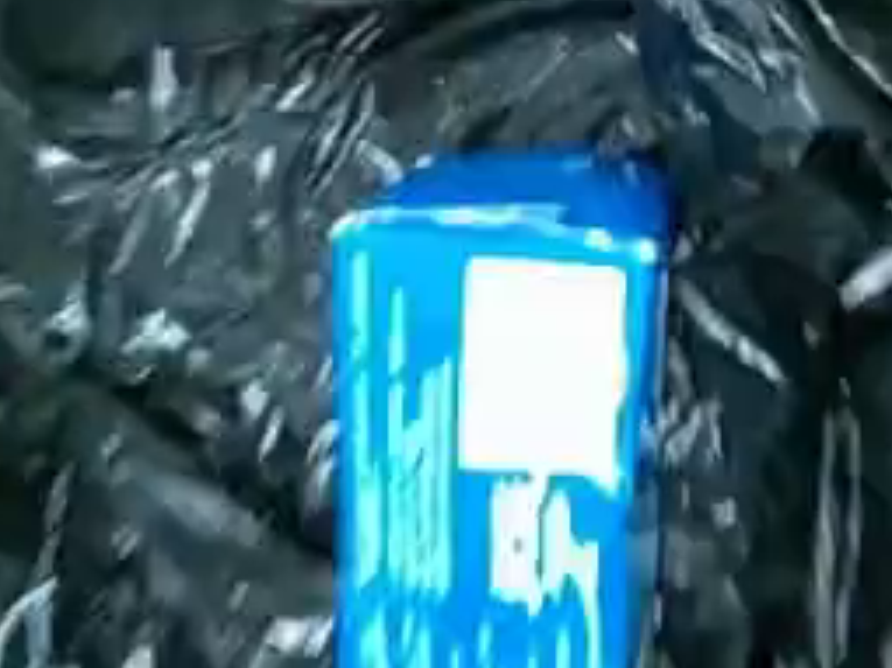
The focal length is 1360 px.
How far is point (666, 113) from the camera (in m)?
0.248
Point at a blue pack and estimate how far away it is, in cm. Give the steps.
Pixel: (508, 613)
Opposite edges: (337, 627), (638, 627)
Size in the image = 638 - 337 = 301 px
Physical size: about 5.5 cm
Depth = focal length * physical size / size in the image = 1360 * 5.5 / 301 = 24.9 cm
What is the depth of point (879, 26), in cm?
23.1
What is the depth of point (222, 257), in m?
0.297
